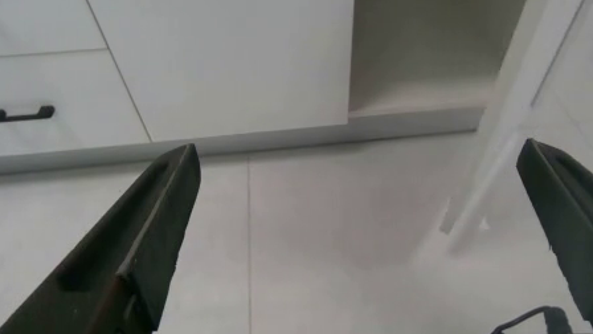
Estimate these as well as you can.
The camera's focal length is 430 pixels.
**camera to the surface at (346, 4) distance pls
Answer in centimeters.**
Maybe 67.0 centimeters.

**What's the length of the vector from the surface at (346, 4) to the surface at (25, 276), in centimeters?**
It comes to 73.3 centimeters.

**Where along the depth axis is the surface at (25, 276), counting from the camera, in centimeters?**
Roughly 81.7 centimeters from the viewpoint.

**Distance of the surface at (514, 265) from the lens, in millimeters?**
774 millimeters.

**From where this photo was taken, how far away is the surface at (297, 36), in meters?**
About 0.708 meters.

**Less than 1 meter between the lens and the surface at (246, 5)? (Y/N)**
Y.

